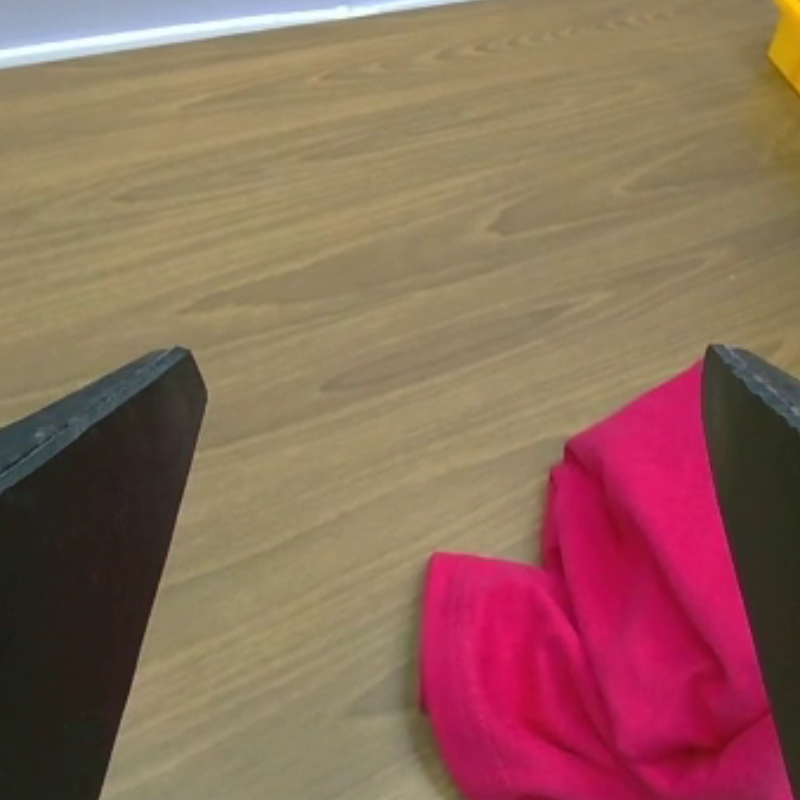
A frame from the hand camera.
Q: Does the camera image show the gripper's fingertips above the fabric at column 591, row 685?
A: yes
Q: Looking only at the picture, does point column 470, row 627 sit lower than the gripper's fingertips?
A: yes
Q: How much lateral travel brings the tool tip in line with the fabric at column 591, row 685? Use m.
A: right 0.046 m
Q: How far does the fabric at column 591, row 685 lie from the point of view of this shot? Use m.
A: approximately 0.347 m
